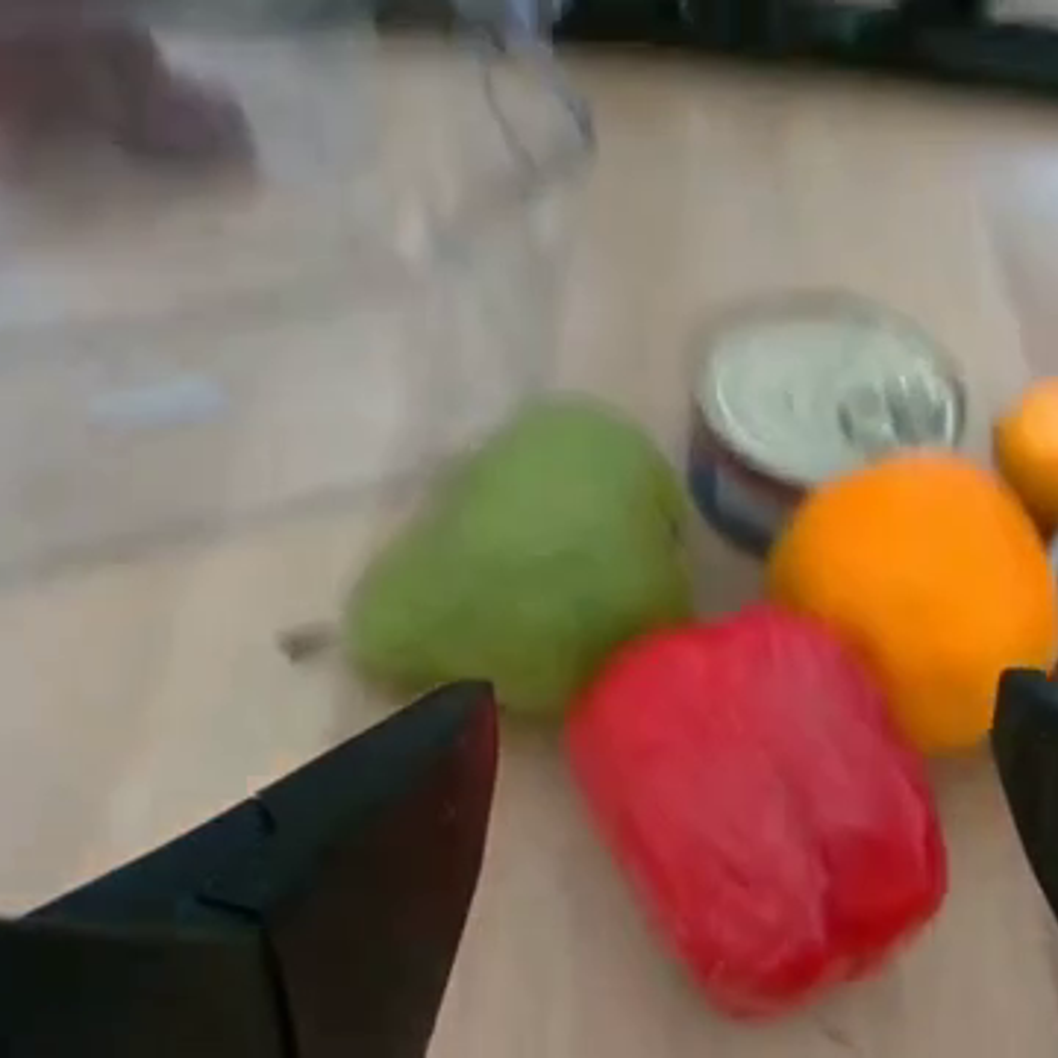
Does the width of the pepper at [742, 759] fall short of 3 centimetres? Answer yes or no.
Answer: no
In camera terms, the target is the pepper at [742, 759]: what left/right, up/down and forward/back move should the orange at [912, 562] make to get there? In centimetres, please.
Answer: left 4.3; down 3.7; back 3.6
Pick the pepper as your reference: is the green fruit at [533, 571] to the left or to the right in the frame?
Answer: left
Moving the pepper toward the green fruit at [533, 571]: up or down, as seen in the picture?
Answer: up
